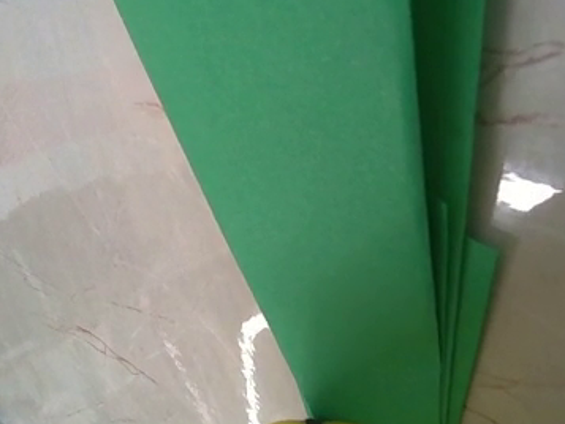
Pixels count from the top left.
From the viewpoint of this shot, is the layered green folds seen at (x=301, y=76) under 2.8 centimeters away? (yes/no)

No.

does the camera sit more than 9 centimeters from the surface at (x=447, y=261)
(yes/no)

No.

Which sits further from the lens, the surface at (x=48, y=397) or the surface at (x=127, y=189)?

The surface at (x=48, y=397).

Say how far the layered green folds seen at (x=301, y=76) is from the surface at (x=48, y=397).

16 centimeters.

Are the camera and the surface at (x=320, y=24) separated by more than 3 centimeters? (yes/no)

Yes.

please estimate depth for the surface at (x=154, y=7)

7 centimeters.

